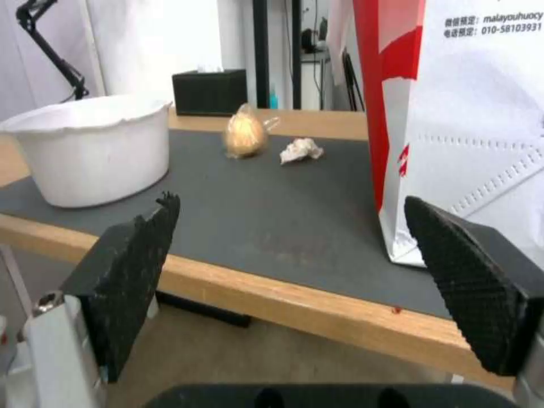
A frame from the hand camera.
**Next, the distance between the bag @ (471, 130) and point (307, 33). Use centimetres. Format: JSON**
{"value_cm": 212.5}

**Which one is deeper in the image, point (307, 33) or the bag @ (471, 130)? Format: JSON**
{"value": "point (307, 33)"}

**Can you tell how far point (263, 228) is from the camera? Use centimetres. Format: JSON**
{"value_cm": 34.7}

**Do you think point (440, 202) or point (90, 368) is closer to the camera? Format: JSON**
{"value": "point (90, 368)"}

**Which sits in front relative to the camera, point (266, 171) or point (272, 305)? Format: JSON**
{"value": "point (272, 305)"}

